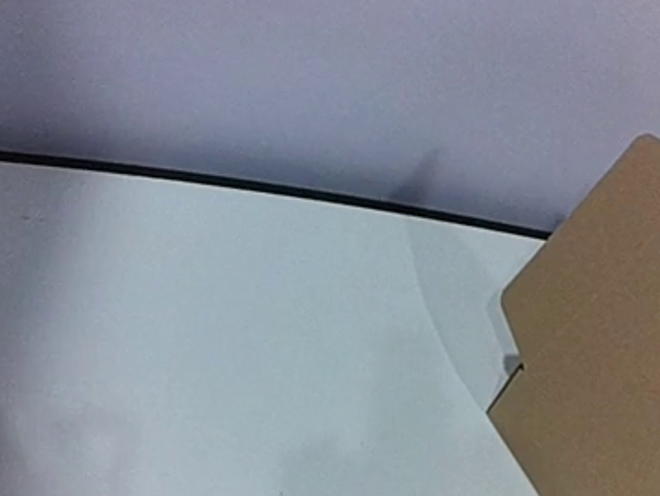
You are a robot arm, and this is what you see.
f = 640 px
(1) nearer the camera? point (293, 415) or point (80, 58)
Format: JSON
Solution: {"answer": "point (293, 415)"}
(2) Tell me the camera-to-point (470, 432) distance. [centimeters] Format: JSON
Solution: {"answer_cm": 43.1}
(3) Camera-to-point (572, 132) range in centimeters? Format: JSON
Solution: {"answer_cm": 58.8}
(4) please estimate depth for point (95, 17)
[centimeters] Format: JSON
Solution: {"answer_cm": 48.4}
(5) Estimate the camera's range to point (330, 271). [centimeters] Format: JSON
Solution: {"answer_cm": 51.9}
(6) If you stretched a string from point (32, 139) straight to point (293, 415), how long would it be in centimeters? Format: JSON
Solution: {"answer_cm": 36.7}
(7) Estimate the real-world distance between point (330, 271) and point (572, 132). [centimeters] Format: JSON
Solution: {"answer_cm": 28.1}
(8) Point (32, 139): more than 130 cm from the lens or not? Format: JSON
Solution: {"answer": false}
